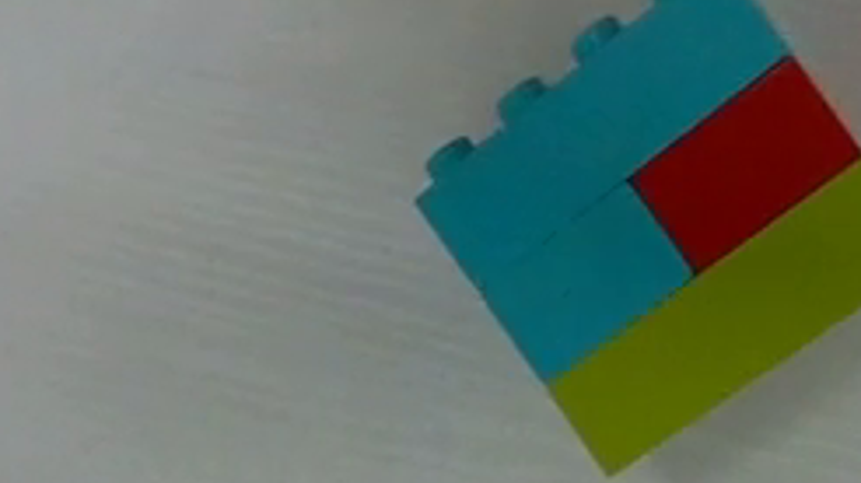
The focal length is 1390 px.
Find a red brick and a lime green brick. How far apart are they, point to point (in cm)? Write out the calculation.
Red brick: at (775, 145), depth ≈ 21.4 cm
Lime green brick: at (845, 243), depth ≈ 21.4 cm
Difference in the image plane ≈ 1.9 cm
Depth difference = 21.4 − 21.4 = 0.0 cm
Distance = √(difference in the image plane² + depth difference²) = √(1.9² + 0.0²) = 1.9 cm
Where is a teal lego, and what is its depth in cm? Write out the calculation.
Pixel: (572, 138)
Edge pixels: (565, 77), (638, 171)
Size in pixels = √((638 − 565)² + (171 − 77)²) = 119 px
True size ≈ 1.9 cm
Distance = focal length × true size / size in pixels = 1390 × 1.9 / 119 = 22.2 cm
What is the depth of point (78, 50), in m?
0.278
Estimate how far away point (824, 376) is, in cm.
24.8
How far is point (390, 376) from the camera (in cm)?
27.1
